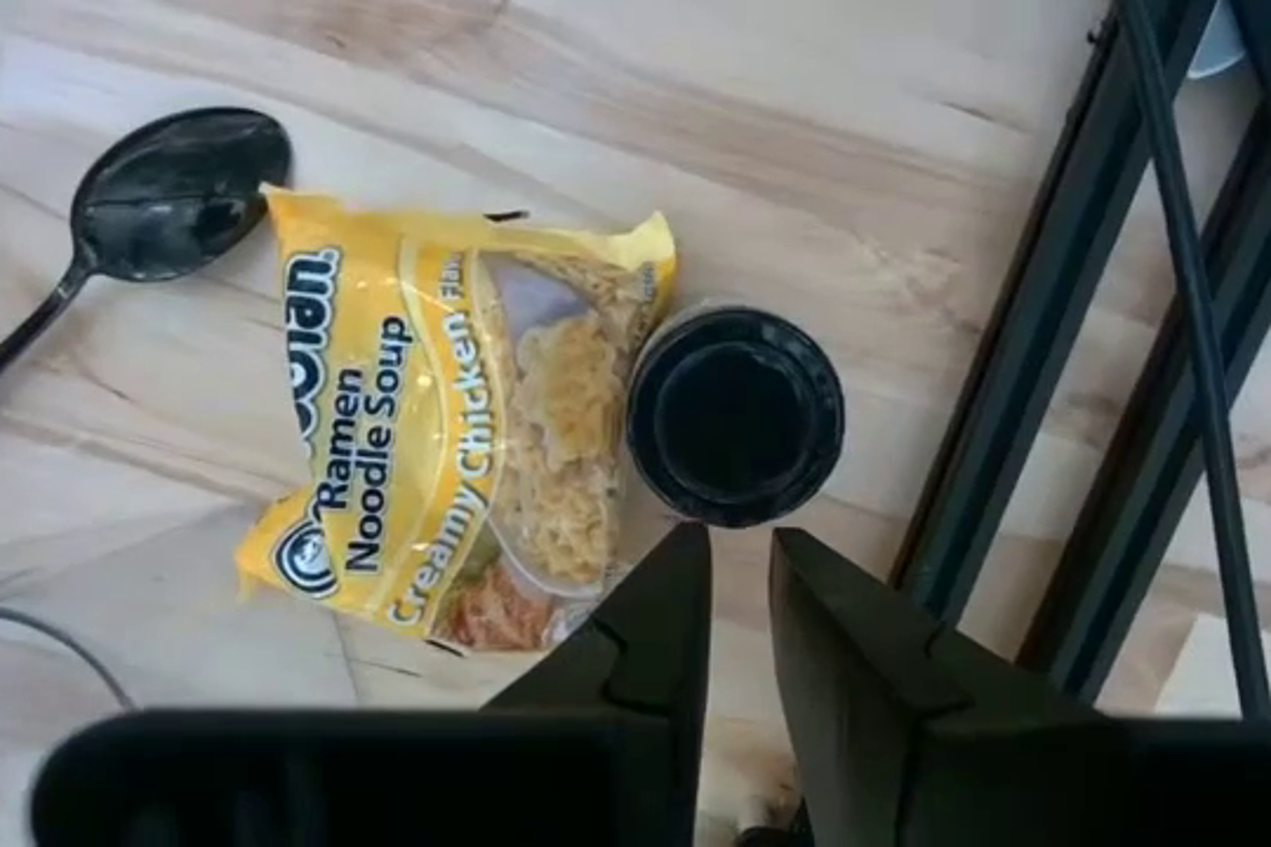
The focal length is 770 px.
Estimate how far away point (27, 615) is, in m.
0.28
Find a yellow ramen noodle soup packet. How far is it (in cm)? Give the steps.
Location: (469, 321)
Edge pixels: (437, 637), (473, 218)
Apparent size = √((473 - 437)² + (637 - 218)²) = 421 px
True size ≈ 12.1 cm
Depth = focal length × true size / apparent size = 770 × 12.1 / 421 = 22.1 cm
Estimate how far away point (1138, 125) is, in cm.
22.5
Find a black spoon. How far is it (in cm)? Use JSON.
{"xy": [165, 208], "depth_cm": 23.4}
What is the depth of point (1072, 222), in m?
0.23
